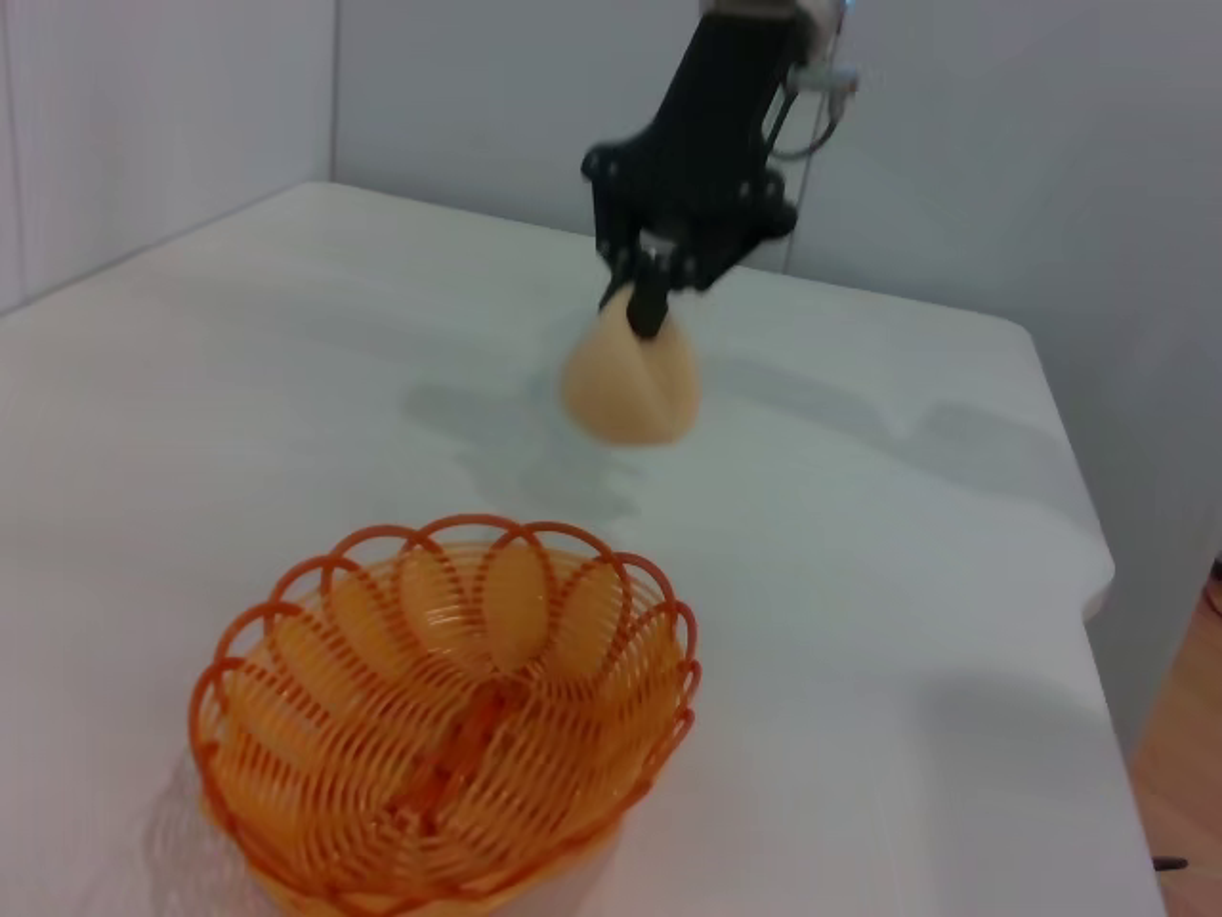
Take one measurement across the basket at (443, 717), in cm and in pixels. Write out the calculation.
Real size ~ 13.7 cm
Opposite edges: (189, 716), (692, 716)
Size in the image = 692 - 189 = 503 px
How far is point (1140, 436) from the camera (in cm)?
90.5
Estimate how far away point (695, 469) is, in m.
0.590
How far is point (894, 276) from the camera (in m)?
0.899
